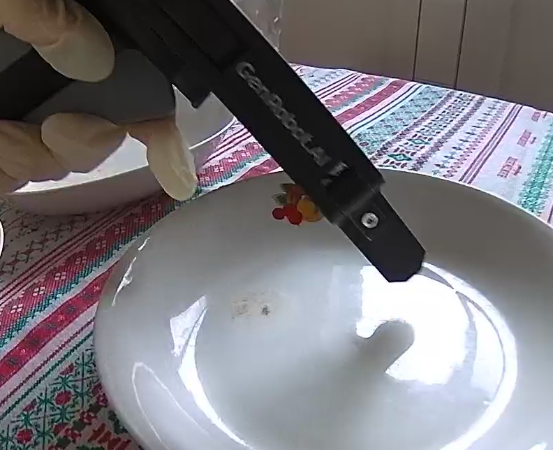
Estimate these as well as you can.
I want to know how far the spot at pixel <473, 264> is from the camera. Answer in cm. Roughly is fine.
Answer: 21
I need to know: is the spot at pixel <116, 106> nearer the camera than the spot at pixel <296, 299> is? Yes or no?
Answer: Yes
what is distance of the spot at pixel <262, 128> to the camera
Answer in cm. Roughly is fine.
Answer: 15
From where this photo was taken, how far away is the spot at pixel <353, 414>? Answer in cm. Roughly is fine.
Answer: 16
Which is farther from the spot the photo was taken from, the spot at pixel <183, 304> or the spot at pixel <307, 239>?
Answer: spot at pixel <307, 239>
